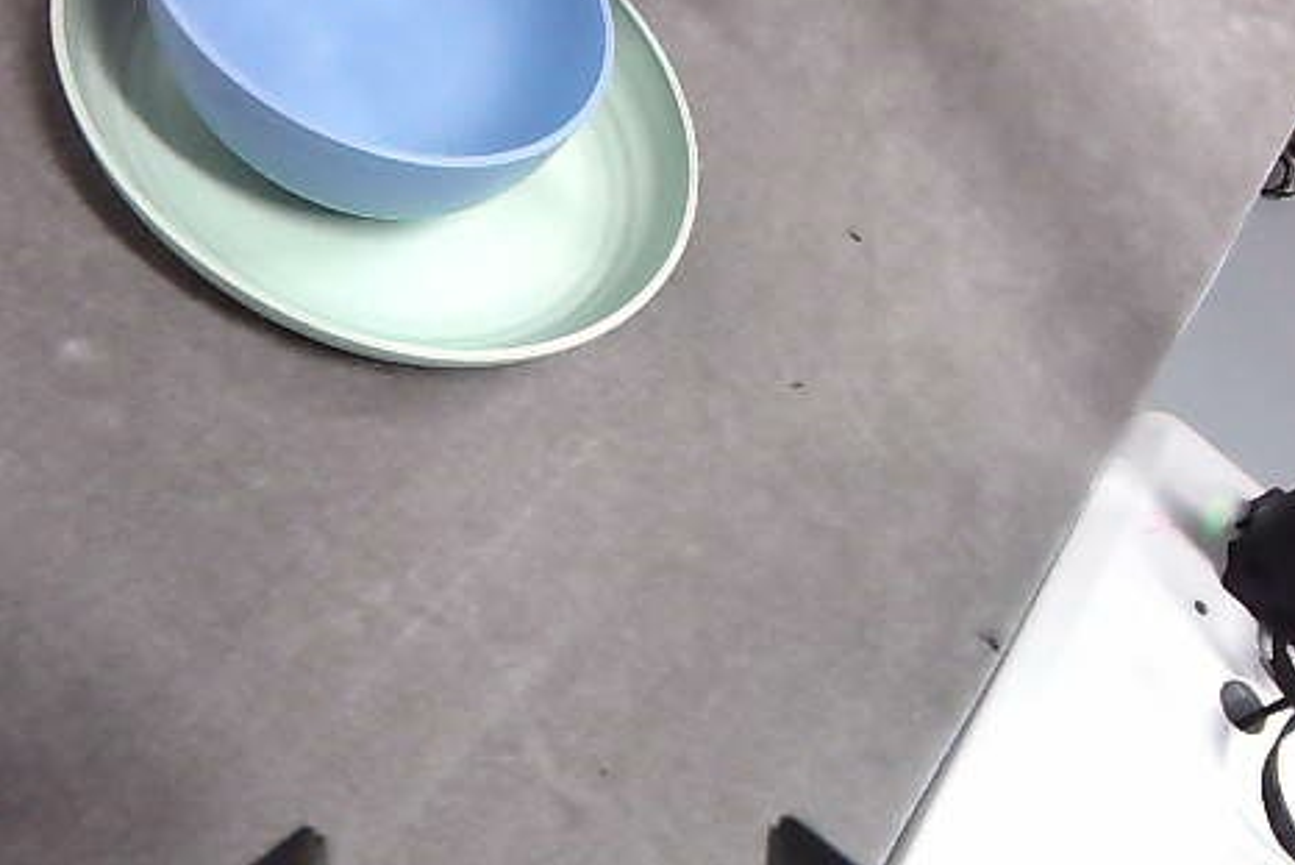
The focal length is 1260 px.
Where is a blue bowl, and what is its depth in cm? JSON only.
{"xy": [393, 48], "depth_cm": 41.9}
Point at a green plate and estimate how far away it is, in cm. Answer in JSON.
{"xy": [521, 276], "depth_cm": 40.3}
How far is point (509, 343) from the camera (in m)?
0.382
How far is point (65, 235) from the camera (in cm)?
35.0
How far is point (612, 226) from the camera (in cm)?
41.8
